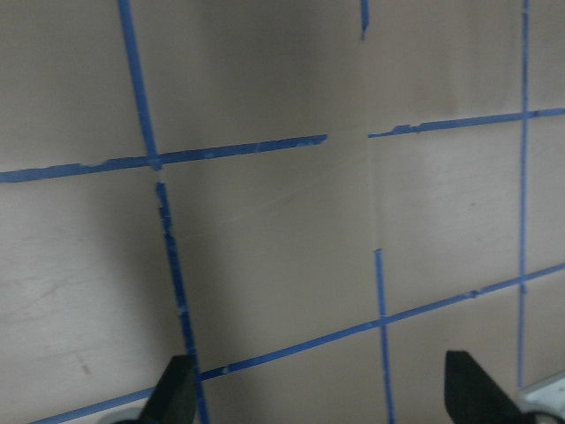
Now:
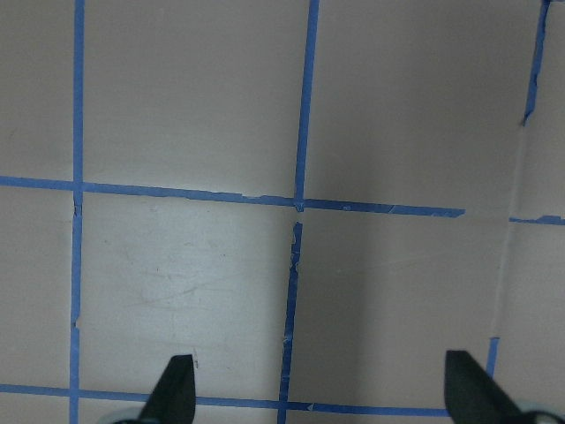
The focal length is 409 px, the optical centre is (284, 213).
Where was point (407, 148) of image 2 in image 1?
[258, 80]
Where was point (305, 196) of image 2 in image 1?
[158, 151]
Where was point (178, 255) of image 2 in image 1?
[21, 255]
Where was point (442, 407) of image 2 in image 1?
[346, 327]
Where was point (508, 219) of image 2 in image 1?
[367, 136]
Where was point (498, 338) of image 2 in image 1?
[380, 250]
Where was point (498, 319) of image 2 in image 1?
[377, 232]
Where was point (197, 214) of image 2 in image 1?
[31, 200]
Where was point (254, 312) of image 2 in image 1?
[135, 293]
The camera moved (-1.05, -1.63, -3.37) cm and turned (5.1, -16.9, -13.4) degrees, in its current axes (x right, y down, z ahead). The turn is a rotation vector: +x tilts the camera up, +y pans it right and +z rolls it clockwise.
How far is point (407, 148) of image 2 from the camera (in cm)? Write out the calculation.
In image 1: (258, 80)
Lens distortion: small
Corrected for the turn = (258, 80) rotated by (-5.1, 16.9, 13.4) degrees = (407, 127)
Disparity in y = 127 - 148 = -21 px
Pixels from centre = 127 - 213 = -86 px
Depth = (focal length · move down - pixels from centre · move ahead) / disparity = (409 · (-1.63) - (-86) · (-3.37)) / (-21) = (-666.67 - 289.82) / (-21) = -956.49 / (-21) = 45.5 cm
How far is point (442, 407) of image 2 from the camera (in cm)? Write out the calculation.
In image 1: (346, 327)
Lens distortion: small
Corrected for the turn = (346, 327) rotated by (-5.1, 16.9, 13.4) degrees = (445, 407)
Disparity in x = 445 - 442 = 3 px, too small to triangulate
Depth ≈ 48.9 cm
